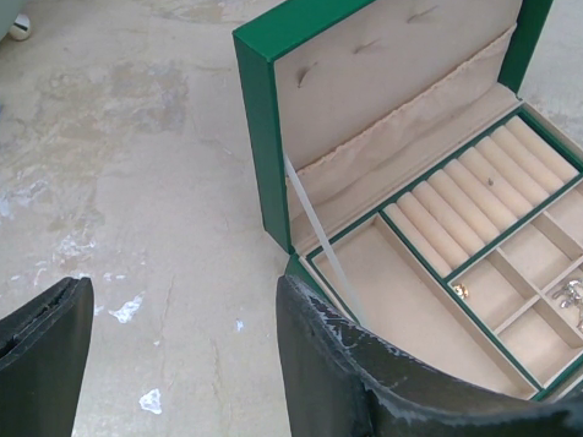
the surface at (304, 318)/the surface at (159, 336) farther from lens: The surface at (159, 336)
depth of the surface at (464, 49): 0.37 m
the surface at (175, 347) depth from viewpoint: 0.39 m
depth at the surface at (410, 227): 0.39 m
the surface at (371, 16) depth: 0.29 m
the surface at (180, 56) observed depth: 0.49 m
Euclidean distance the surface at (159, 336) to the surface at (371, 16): 0.26 m
